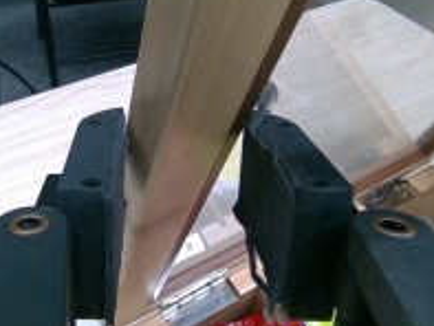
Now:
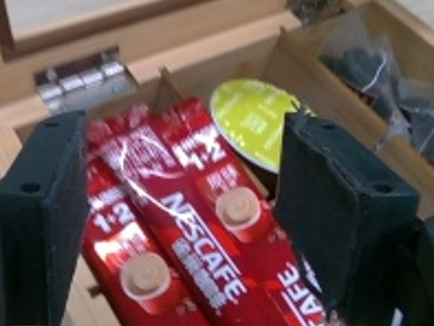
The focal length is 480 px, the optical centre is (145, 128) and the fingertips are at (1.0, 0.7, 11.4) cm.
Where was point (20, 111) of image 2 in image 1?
out of view
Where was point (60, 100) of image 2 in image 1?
[176, 312]
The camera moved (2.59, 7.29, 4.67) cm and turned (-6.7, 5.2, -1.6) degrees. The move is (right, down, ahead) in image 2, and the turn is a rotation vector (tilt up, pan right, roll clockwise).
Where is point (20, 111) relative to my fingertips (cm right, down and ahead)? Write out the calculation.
Match in image 1: out of view, so can't triangulate
Estimated depth ≈ 18.2 cm
Right of the camera = (x - centre x) × depth / focal length = (20 - 145) × 18.2 / 480 = -4.7 cm
Down from the camera = (y - centre y) × depth / focal length = (111 - 128) × 18.2 / 480 = -0.6 cm
From the fingertips = (right, down, depth) - fingertips = (-4.7, -0.6, 18.2) - (1.0, 0.7, 11.4) = (-5.7, -1.3, 6.8) cm
Between the fingers? no
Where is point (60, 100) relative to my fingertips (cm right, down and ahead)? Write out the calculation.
Match in image 1: (176, 312)
Lens distortion: small
Without the rotation = (176, 312) rotated by (6.7, -5.2, 1.6) degrees = (128, 250)
Parallax in y = 250 - 100 = 150 px
Pixels from centre = 250 - 128 = 122 px
Depth = (focal length × move down - pixels from centre × move ahead) / parallax = (480 × 7.29 - 122 × 4.67) / 150 = (3499.2 - 569.74) / 150 = 2929.46 / 150 = 19.5 cm
Right of the camera = (x - centre x) × depth / focal length = (60 - 145) × 19.5 / 480 = -3.5 cm
Down from the camera = (y - centre y) × depth / focal length = (100 - 128) × 19.5 / 480 = -1.1 cm
From the fingertips = (right, down, depth) - fingertips = (-3.5, -1.1, 19.5) - (1.0, 0.7, 11.4) = (-4.5, -1.8, 8.1) cm
Between the fingers? no
